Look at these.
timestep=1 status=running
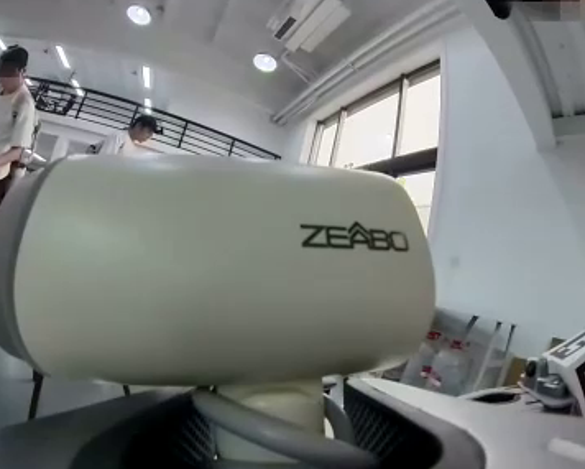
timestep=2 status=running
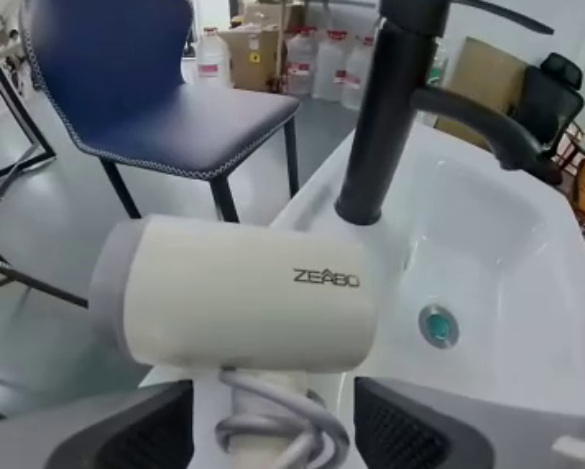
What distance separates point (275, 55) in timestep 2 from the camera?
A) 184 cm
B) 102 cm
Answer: A
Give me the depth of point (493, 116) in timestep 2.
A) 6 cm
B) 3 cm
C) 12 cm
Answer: C
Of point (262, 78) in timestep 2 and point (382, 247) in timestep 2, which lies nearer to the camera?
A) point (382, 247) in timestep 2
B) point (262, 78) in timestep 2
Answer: A
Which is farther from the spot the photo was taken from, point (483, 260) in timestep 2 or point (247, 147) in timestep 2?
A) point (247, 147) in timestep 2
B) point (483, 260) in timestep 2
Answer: A
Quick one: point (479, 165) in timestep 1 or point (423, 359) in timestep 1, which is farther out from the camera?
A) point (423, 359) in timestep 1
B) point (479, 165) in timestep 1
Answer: B
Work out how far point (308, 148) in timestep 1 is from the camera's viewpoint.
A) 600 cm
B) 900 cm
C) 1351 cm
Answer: A
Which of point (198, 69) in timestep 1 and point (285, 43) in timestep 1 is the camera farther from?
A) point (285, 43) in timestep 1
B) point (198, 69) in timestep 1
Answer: B
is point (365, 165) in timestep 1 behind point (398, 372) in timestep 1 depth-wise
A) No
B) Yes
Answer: B
